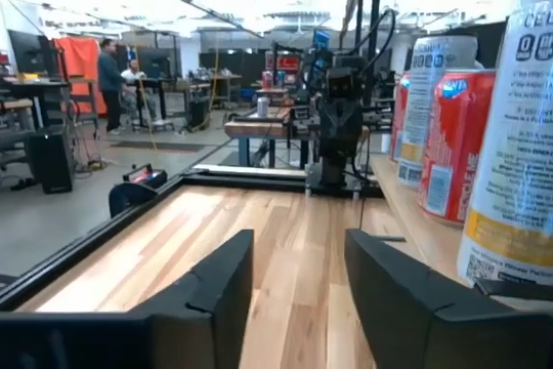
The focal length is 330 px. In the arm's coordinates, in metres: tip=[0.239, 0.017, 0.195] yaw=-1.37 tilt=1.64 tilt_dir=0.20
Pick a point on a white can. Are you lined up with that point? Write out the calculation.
White can: pixel (530, 230)
Going straight down, the gripper lands: below the picture
Offset right in the picture ≈ 0.115 m
Offset up in the picture ≈ 0.047 m
Picture right, in the arm's axes = (cos(yaw), sin(yaw)) = (cos(-1.37), sin(-1.37)) = (0.199, -0.980)
Picture up, in the arm's axes = (-sin(yaw), cos(yaw)) = (0.980, 0.199)
Move = offset right × picture right + offset up × picture up = 0.115 × (0.199, -0.980) + 0.047 × (0.980, 0.199) = (0.069, -0.103) m
Goal = tip + move = (0.239, 0.017) + (0.069, -0.103) = (0.308, -0.086) m
Length of the move = √(0.069² + (-0.103)²) = 0.124 m
Lined up (within 0.02 m)? 0.124 ≥ 0.02, so no
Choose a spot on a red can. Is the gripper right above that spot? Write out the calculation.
Red can: pixel (465, 88)
Going straight down, the gripper lands: below the picture
Offset right in the picture ≈ 0.128 m
Offset up in the picture ≈ 0.149 m
Picture right, in the arm's axes = (cos(yaw), sin(yaw)) = (cos(-1.37), sin(-1.37)) = (0.199, -0.980)
Picture up, in the arm's axes = (-sin(yaw), cos(yaw)) = (0.980, 0.199)
Move = offset right × picture right + offset up × picture up = 0.128 × (0.199, -0.980) + 0.149 × (0.980, 0.199) = (0.171, -0.096) m
Goal = tip + move = (0.239, 0.017) + (0.171, -0.096) = (0.410, -0.079) m
Length of the move = √(0.171² + (-0.096)²) = 0.196 m
Lined up (within 0.02 m)? 0.196 ≥ 0.02, so no
